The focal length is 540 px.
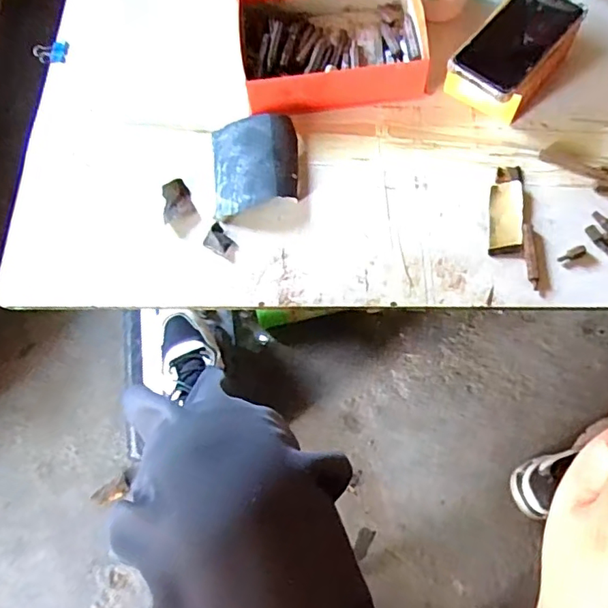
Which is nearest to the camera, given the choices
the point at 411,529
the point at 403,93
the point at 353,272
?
the point at 353,272

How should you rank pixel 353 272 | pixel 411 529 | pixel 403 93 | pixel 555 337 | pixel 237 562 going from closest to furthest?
pixel 237 562 → pixel 353 272 → pixel 403 93 → pixel 411 529 → pixel 555 337

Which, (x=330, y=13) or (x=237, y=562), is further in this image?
(x=330, y=13)

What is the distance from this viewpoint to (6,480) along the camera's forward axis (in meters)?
0.95

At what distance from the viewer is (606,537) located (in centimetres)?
16.3

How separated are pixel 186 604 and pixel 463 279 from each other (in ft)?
1.26

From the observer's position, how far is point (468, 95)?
61.9cm

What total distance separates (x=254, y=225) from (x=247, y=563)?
1.159ft

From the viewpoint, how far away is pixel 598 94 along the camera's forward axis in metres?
0.61

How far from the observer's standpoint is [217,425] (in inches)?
12.52

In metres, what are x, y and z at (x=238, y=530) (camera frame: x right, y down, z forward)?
(-0.035, 0.122, 0.293)

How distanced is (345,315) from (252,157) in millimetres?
474

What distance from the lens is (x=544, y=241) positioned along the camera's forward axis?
54.7 centimetres

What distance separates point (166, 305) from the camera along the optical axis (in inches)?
22.41

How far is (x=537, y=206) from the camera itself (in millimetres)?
559

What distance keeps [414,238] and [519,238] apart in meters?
0.11

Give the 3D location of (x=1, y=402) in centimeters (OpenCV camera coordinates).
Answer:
(-55.7, 18.1, 99.6)

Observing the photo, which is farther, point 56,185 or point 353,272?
point 56,185

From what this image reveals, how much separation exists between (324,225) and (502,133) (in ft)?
0.74

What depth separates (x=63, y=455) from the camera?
948 millimetres

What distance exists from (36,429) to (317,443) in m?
0.51

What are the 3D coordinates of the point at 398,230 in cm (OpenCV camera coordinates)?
(9.8, -7.6, 56.3)

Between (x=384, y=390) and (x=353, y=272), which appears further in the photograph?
(x=384, y=390)
